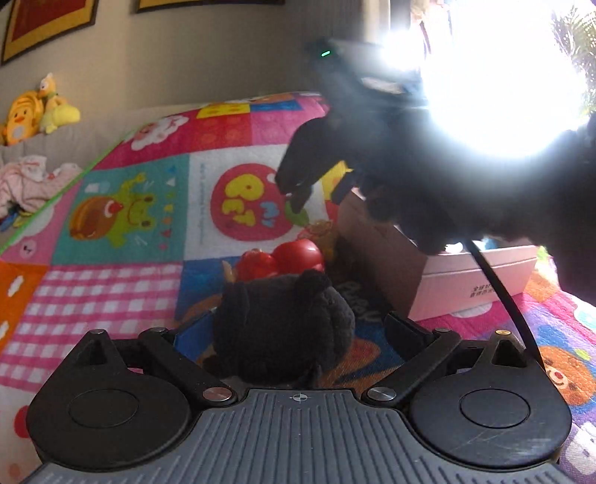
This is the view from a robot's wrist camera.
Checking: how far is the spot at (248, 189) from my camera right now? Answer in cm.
38.9
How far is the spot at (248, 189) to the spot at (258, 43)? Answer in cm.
101.5
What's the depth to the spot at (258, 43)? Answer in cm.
98.5
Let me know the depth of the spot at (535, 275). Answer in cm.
29.5
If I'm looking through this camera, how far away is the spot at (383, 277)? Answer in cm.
26.2
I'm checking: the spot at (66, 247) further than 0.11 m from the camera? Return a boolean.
true
